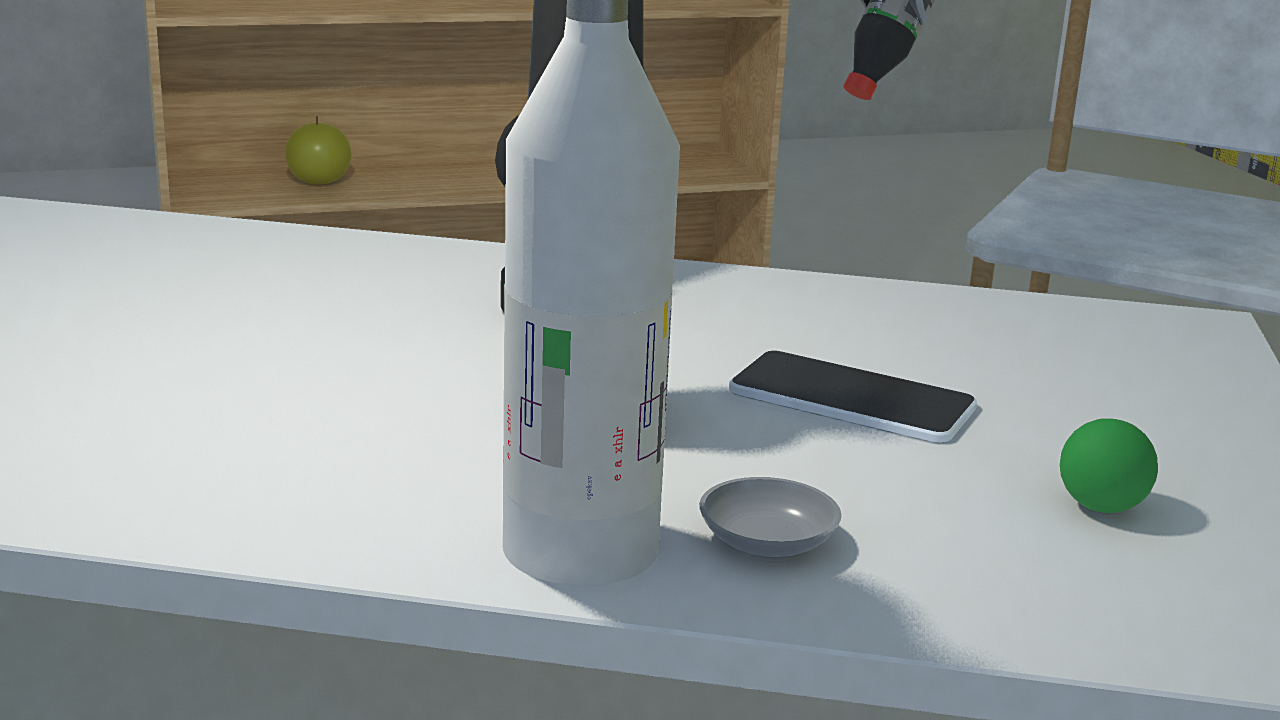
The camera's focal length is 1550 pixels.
Give me the range from the camera to the bottle @ (587, 309). I need it in centimeters. -> approximately 77.3cm
Camera-wise, point (76, 47) or the phone @ (855, 396), which is closer? -> the phone @ (855, 396)
Camera-to-bowl @ (769, 515) range? I need it in centimeters. -> approximately 90.7cm
What is the distance between the camera and point (1116, 437)? I need it in centimeters. -> approximately 91.1cm
camera to point (212, 405) longer than camera to point (509, 98)? -> no
So how far away from us is point (603, 392) in this picture? I need it in centimeters. -> approximately 79.1cm
Less than 200cm from the camera: is that where point (1100, 623) is? -> yes
The bottle @ (587, 309) and the bowl @ (769, 515): distance? I need it in centimeters. -> approximately 20.5cm
